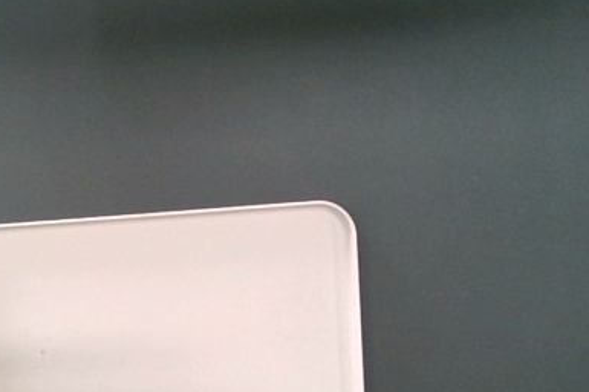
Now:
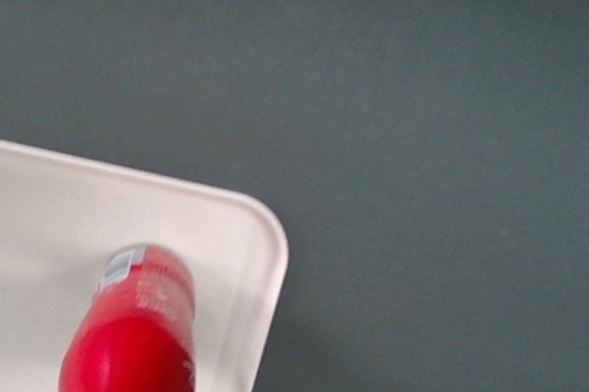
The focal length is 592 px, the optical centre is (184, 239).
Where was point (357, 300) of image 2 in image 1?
[402, 239]
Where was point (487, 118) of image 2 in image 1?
[436, 120]
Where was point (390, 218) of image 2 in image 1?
[404, 188]
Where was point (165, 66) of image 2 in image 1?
[259, 146]
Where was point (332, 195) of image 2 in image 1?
[367, 185]
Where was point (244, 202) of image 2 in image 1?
[319, 204]
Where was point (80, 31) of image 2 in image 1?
[211, 143]
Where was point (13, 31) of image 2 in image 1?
[178, 153]
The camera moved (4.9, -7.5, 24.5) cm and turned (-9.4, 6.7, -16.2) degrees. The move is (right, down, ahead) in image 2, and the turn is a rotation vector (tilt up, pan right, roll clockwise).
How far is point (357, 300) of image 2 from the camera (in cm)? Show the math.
Same point in image 1: (402, 239)
Lens distortion: small
With the camera's turn undone = (402, 239) rotated by (9.4, -6.7, 16.2) degrees = (333, 194)
Shift in y = 194 - 300 = -106 px
Pixels from centre = 194 - 239 = -45 px
Depth = (focal length * move down - pixels from centre * move ahead) / shift = (592 * (-7.5) - (-45) * 24.5) / (-106) = (-4440 - (-1102.5)) / (-106) = -3337.5 / (-106) = 31.5 cm
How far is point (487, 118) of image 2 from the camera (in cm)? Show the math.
Same point in image 1: (436, 120)
Lens distortion: small
With the camera's turn undone = (436, 120) rotated by (9.4, -6.7, 16.2) degrees = (402, 90)
Shift in x = 402 - 487 = -85 px
Pixels from centre = 402 - 184 = 218 px
Depth = (focal length * move right - pixels from centre * move ahead) / shift = (592 * 4.9 - 218 * 24.5) / (-85) = (2900.8 - 5341) / (-85) = -2440.2 / (-85) = 28.7 cm
